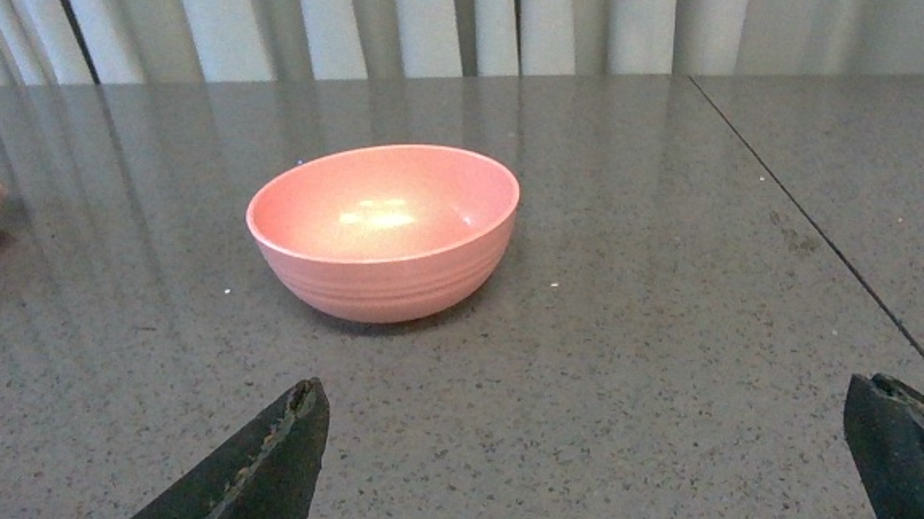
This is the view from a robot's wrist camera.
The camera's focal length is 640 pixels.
- the bowl at (388,232) forward offset from the gripper tips along the gripper's axis: 26.5 centimeters
- gripper lateral delta to the bowl at (388,232): left 8.6 centimeters
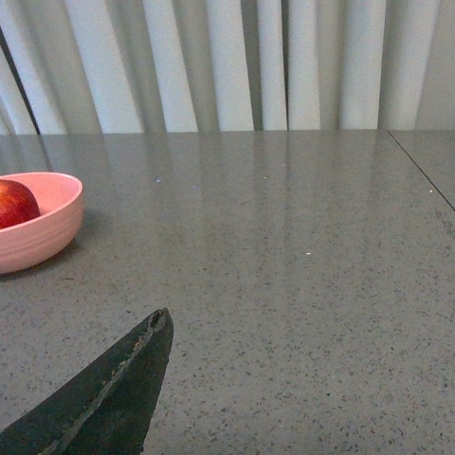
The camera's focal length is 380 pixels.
- the bowl at (27,232) forward offset from the gripper tips along the gripper's axis: 17.9 centimeters
- gripper lateral delta to the bowl at (27,232): left 21.0 centimeters
